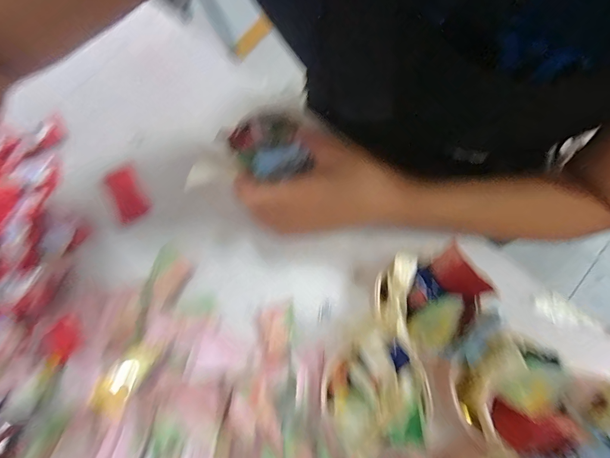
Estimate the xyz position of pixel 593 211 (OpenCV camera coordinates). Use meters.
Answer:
(0.255, -0.016, 0.285)

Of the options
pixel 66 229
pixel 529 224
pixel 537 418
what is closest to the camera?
pixel 537 418

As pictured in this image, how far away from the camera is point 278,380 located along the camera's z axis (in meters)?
0.274

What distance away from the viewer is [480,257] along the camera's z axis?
29.6 cm

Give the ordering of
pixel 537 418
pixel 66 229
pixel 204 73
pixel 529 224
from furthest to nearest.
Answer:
pixel 204 73
pixel 66 229
pixel 529 224
pixel 537 418

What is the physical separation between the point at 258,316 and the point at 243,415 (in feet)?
0.270

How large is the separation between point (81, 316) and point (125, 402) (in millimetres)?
96

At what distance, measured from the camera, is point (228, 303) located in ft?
1.016

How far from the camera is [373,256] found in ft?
1.023

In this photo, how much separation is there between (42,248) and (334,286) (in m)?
0.296

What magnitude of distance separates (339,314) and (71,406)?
23.9 centimetres

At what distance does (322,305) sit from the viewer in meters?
0.307

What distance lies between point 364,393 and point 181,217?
0.794ft

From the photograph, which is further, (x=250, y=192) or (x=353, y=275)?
(x=353, y=275)

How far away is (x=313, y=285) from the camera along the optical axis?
31.2cm

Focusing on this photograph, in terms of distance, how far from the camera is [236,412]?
257 mm

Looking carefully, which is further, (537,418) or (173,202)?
(173,202)

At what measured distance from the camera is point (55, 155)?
365mm

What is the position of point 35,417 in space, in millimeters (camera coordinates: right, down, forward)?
(-219, 153, 263)

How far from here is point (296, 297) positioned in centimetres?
31.0

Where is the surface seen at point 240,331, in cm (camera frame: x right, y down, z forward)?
(-6.0, 9.5, 29.9)

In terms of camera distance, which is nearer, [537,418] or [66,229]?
[537,418]

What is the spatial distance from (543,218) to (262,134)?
0.269m
